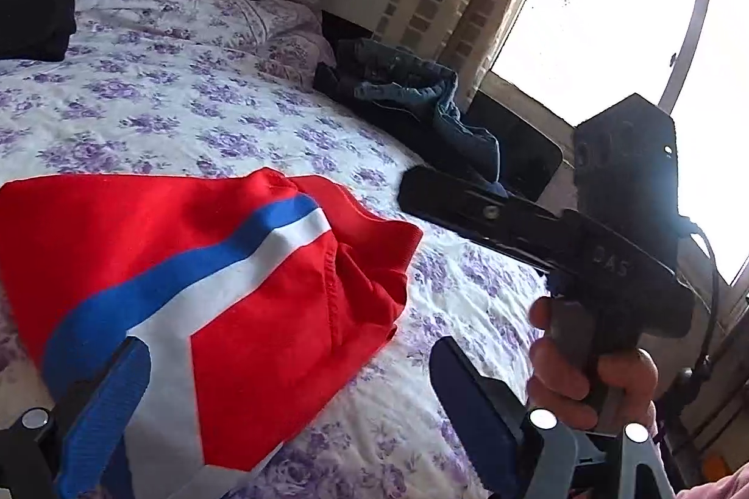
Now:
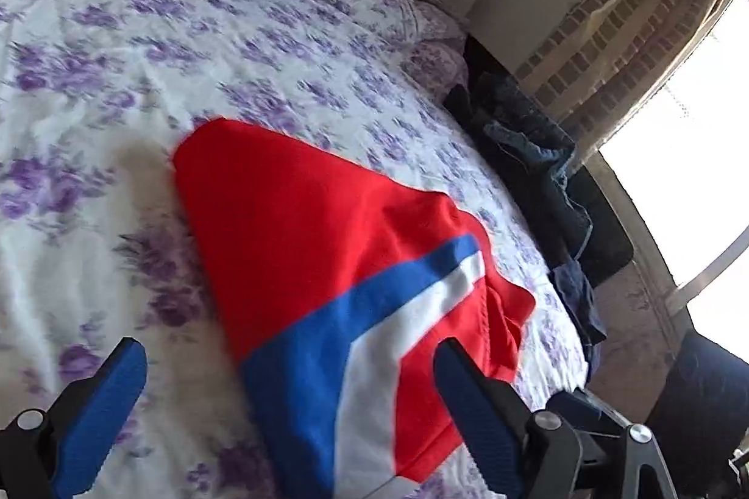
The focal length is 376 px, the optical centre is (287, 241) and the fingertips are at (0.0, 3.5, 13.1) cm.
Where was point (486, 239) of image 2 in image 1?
[342, 196]
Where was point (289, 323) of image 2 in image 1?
[68, 339]
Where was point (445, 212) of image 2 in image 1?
[261, 186]
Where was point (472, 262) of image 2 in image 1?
[306, 223]
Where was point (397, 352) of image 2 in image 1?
[185, 335]
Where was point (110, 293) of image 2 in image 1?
out of view
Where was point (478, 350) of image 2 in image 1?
[320, 307]
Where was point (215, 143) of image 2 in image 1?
[4, 207]
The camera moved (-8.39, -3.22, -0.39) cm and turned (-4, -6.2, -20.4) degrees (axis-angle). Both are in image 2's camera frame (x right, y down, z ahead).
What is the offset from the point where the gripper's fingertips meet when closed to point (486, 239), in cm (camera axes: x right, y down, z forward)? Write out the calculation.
Match in image 1: (342, 196)
Lens distortion: too large to triangulate
Estimated depth ≈ 27.9 cm
Right of the camera ≈ 16.4 cm
Down from the camera ≈ -0.2 cm
From the fingertips = (right, down, depth) - fingertips = (16.4, -0.2, 27.9) - (0.0, 3.5, 13.1) = (16.4, -3.7, 14.8) cm
Between the fingers? no
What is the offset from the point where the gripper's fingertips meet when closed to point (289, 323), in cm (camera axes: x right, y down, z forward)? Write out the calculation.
Match in image 1: (68, 339)
Lens distortion: too large to triangulate
Estimated depth ≈ 14.4 cm
Right of the camera = (x - centre x) * depth / focal length = (289 - 287) * 14.4 / 376 = 0.1 cm
Down from the camera = (y - centre y) * depth / focal length = (323 - 241) * 14.4 / 376 = 3.1 cm
From the fingertips = (right, down, depth) - fingertips = (0.1, 3.1, 14.4) - (0.0, 3.5, 13.1) = (0.1, -0.4, 1.3) cm
Between the fingers? maybe
